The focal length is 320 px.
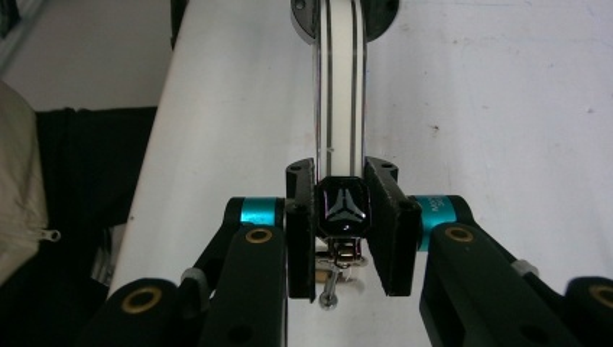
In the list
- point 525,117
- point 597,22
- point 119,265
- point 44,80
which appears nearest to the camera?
point 119,265

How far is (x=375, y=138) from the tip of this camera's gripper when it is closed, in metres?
0.183

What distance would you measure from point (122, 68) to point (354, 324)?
4.049 ft

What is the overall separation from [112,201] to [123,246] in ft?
0.590

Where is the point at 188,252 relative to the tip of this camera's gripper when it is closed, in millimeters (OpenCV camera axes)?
(-99, 54, 128)

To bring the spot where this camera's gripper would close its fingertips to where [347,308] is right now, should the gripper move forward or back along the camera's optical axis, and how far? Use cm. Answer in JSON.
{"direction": "forward", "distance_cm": 11.3}

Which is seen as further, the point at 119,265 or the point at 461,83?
the point at 461,83

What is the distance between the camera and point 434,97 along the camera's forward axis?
0.303m

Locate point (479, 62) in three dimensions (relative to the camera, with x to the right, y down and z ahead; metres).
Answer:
(0.179, -0.114, 0.322)

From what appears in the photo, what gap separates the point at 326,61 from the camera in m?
0.089

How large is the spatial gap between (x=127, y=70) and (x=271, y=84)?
1.051 meters

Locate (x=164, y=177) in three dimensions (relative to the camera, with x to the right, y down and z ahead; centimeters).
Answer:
(-12.0, 0.3, 26.5)

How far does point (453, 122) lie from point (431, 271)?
0.257m

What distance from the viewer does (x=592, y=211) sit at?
0.258 meters

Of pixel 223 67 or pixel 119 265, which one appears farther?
pixel 223 67

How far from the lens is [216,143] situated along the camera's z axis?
0.915 feet

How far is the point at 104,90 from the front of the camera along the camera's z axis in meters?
1.077

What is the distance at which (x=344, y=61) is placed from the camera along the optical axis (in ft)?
0.292

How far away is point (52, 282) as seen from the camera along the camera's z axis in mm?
343

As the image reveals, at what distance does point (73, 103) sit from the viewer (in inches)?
41.35

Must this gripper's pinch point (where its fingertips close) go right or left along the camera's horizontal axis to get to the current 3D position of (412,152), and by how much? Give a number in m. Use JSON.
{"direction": "right", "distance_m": 0.085}

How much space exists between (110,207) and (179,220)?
202mm

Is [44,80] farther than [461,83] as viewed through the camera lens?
Yes

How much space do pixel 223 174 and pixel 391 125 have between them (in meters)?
0.157

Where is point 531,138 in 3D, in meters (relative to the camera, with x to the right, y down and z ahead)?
(0.207, -0.032, 0.287)

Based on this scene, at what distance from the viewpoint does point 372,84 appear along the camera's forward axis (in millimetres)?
309

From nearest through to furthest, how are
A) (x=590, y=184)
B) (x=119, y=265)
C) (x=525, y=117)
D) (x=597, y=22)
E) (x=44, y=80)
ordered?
(x=119, y=265), (x=590, y=184), (x=525, y=117), (x=597, y=22), (x=44, y=80)
